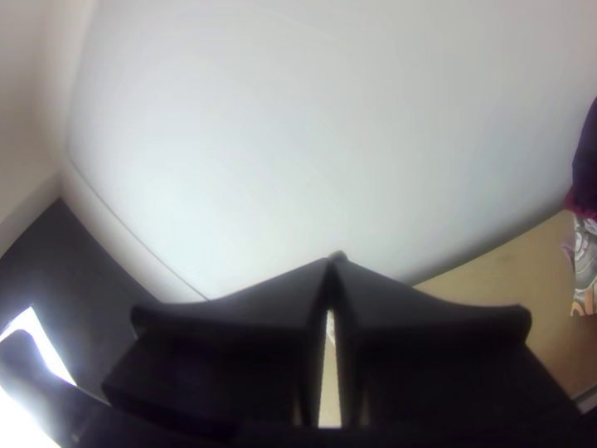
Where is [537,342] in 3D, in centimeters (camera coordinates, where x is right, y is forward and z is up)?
(37.0, 30.8, -21.0)

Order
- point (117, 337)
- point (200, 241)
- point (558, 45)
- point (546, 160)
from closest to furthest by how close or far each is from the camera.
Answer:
point (558, 45)
point (546, 160)
point (200, 241)
point (117, 337)

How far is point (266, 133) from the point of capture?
0.65 metres

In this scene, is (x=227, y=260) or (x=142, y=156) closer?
(x=142, y=156)

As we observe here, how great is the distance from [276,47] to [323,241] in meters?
0.53

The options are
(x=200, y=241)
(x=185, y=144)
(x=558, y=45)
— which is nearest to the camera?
(x=558, y=45)

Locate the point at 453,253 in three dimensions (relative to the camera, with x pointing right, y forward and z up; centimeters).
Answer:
(41.8, 69.2, -9.0)

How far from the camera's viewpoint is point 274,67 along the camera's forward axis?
0.53m

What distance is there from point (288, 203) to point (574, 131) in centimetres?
74.8

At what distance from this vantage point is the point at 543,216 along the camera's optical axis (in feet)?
1.72

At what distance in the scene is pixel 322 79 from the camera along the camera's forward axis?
1.703 ft

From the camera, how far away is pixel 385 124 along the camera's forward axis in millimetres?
537

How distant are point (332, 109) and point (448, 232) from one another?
42.3cm

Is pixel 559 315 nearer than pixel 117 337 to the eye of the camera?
Yes

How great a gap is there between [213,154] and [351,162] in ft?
1.25

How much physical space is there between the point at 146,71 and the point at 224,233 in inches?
22.81

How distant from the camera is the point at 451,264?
71.8 centimetres

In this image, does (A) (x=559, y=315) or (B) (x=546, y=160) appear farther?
(B) (x=546, y=160)

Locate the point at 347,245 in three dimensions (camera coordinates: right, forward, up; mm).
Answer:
(135, 792, -63)

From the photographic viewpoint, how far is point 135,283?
66.79 inches

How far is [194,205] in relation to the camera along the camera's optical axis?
0.92 metres

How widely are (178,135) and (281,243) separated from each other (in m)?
0.45

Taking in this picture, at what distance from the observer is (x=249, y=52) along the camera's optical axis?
1.735ft
